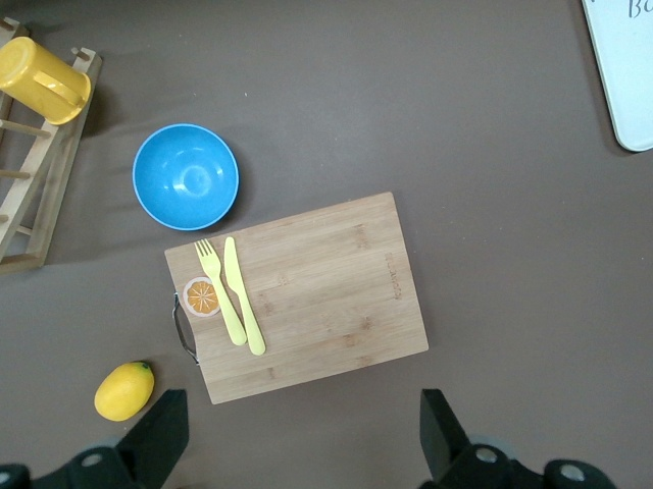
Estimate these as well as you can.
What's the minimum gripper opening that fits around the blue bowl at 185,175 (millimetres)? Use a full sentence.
The width across the blue bowl at 185,175 works out to 133 mm.
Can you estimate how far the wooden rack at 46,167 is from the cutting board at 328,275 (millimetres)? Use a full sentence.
Measured in 3D, the distance from the cutting board at 328,275 to the wooden rack at 46,167 is 392 mm.
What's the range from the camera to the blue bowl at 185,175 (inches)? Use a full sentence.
The depth of the blue bowl at 185,175 is 21.3 in.
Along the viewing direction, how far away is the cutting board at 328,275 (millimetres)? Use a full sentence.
From where the picture was taken, the cutting board at 328,275 is about 561 mm away.
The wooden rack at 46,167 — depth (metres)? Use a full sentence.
The distance between the lens and the wooden rack at 46,167 is 0.501 m.
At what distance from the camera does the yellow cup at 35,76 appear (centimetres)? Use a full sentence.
Looking through the camera, the yellow cup at 35,76 is about 42.8 cm away.
